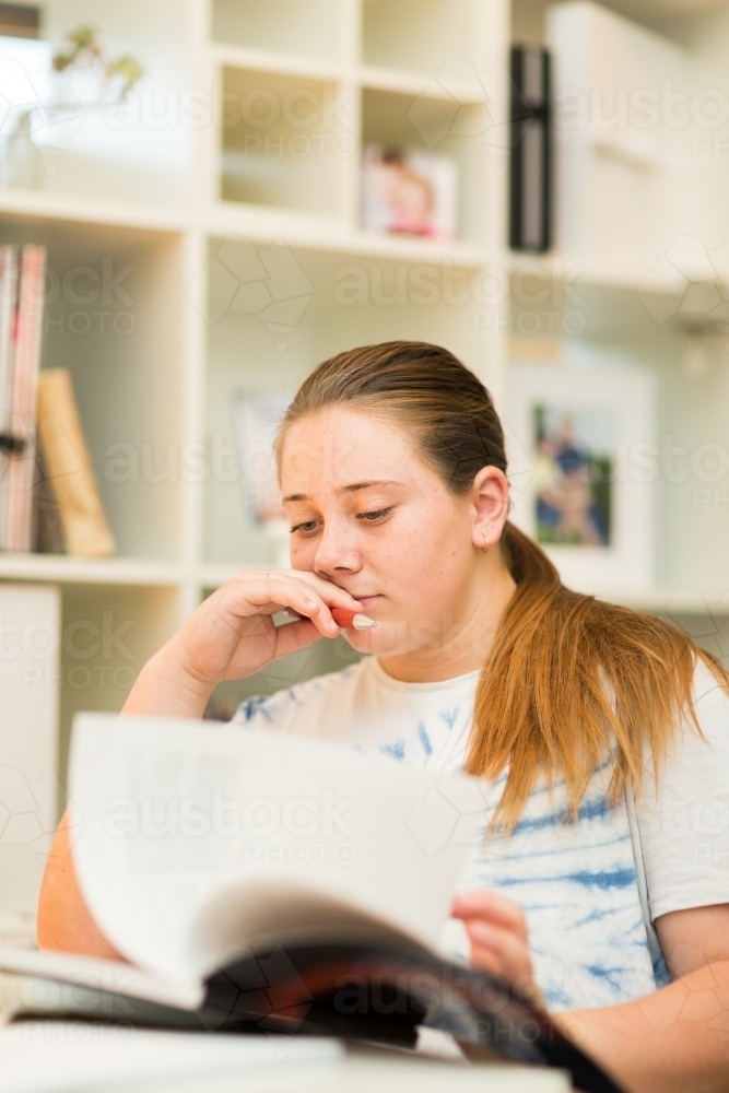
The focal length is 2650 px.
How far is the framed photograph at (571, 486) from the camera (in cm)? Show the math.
Opposite edges: (578, 347), (577, 590)
True size ≈ 28.1 cm
Size in pixels = √((578 - 577)² + (590 - 347)²) = 243 px
Distance = focal length × true size / size in pixels = 2650 × 28.1 / 243 = 306.4 cm
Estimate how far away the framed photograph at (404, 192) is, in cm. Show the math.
Opposite edges: (408, 149), (408, 236)
True size ≈ 9.7 cm
Size in pixels = 236 - 149 = 87 px
Distance = focal length × true size / size in pixels = 2650 × 9.7 / 87 = 295.5 cm
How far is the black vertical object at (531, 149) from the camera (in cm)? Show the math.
Opposite edges: (531, 45), (530, 251)
True size ≈ 23.0 cm
Size in pixels = √((531 - 530)² + (251 - 45)²) = 206 px
Distance = focal length × true size / size in pixels = 2650 × 23.0 / 206 = 295.9 cm
